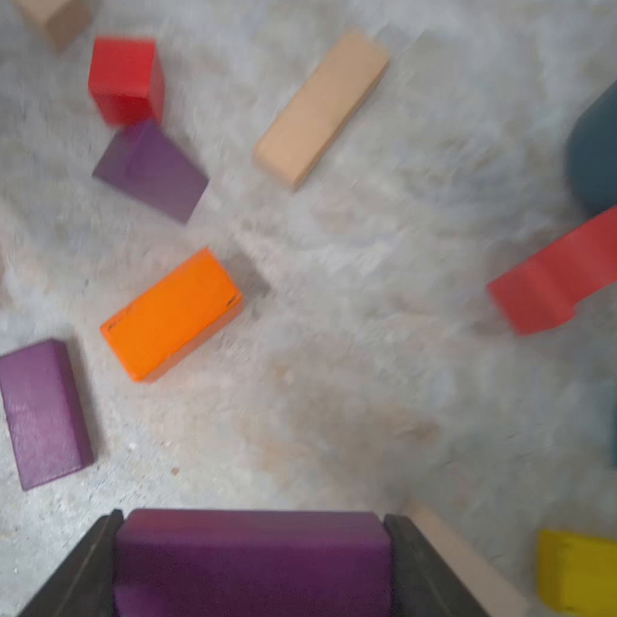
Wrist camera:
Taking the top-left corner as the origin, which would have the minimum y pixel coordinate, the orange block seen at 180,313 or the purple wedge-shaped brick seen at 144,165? the purple wedge-shaped brick
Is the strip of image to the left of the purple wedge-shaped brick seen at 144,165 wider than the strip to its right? no
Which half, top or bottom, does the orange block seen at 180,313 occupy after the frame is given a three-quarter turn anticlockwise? top
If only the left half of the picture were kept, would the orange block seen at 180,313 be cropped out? no
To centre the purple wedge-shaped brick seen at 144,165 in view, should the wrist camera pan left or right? left
